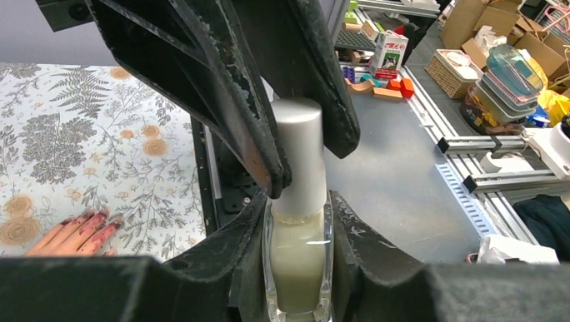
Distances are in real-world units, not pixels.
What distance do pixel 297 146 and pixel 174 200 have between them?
0.51 metres

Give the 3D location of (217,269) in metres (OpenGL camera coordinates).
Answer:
(-0.014, -0.022, -0.074)

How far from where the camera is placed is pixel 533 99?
2199 mm

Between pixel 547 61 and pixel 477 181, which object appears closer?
pixel 477 181

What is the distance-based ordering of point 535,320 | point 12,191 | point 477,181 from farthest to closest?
1. point 477,181
2. point 12,191
3. point 535,320

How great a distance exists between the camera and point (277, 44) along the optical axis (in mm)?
96

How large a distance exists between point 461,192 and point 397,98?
287mm

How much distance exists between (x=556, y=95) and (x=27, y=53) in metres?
3.27

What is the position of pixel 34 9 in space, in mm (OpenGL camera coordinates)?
(-448, 272, -655)

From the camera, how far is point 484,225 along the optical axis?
67.0 centimetres

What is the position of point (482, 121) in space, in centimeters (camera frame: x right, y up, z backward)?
(134.4, 26.6, -234.6)

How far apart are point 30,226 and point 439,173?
28.10 inches

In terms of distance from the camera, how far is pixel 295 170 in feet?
0.31

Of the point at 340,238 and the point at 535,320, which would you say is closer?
the point at 535,320

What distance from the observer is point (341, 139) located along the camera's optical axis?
94 mm

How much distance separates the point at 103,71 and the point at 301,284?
0.76 meters

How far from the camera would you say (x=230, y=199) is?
1.900ft

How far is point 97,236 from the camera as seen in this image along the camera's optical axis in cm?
47.8

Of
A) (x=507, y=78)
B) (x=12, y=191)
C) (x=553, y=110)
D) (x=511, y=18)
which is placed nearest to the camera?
(x=12, y=191)

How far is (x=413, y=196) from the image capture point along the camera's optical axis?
2.233ft

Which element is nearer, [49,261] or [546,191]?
[49,261]

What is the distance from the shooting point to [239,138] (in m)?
0.09

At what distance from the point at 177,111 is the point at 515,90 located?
2.29 meters
